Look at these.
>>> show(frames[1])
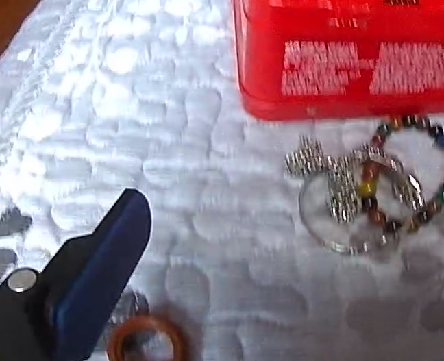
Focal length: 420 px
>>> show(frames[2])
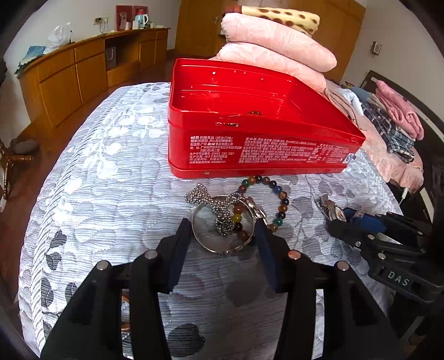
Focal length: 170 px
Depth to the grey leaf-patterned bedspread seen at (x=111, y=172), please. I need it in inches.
5.7 inches or so.
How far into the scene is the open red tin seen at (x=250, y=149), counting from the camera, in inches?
The depth is 5.6 inches.
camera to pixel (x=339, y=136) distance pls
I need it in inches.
I'd estimate 5.9 inches.
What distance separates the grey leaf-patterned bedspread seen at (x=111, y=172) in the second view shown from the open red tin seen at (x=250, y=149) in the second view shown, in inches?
~5.4 inches
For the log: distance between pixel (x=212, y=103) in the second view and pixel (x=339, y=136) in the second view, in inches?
Somewhere around 8.2 inches.
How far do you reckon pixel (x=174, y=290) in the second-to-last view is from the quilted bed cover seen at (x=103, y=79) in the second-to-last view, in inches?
Estimated: 5.1 inches.
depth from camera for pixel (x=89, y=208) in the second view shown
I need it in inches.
That's 4.5 inches.
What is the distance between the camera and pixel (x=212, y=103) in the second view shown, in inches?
Roughly 10.8 inches.
